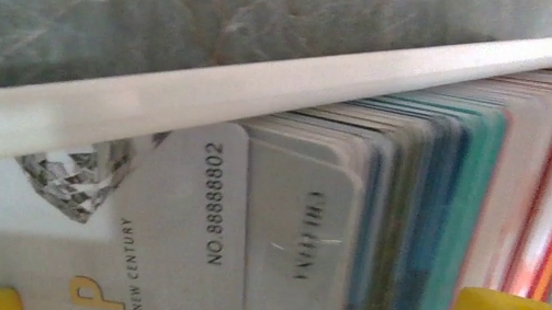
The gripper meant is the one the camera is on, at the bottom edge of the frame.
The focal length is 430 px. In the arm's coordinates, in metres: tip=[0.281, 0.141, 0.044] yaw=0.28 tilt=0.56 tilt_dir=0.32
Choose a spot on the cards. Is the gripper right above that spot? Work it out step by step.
Cards: at (319, 250)
Where the gripper would land: (237, 307)
Offset right in the picture ~ 0.004 m
Offset up in the picture ~ 0.027 m
Picture right, in the arm's axes = (cos(yaw), sin(yaw)) = (cos(0.28), sin(0.28)) = (0.961, 0.276)
Picture up, in the arm's axes = (-sin(yaw), cos(yaw)) = (-0.276, 0.961)
Move = offset right * picture right + offset up * picture up = 0.004 * (0.961, 0.276) + 0.027 * (-0.276, 0.961) = (-0.004, 0.027) m
New position = tip + move = (0.281, 0.141) + (-0.004, 0.027) = (0.277, 0.168) m
Length of the move = sqrt((-0.004)**2 + 0.027**2) = 0.027 m
Lined up (within 0.02 m)? 0.027 >= 0.02, so no
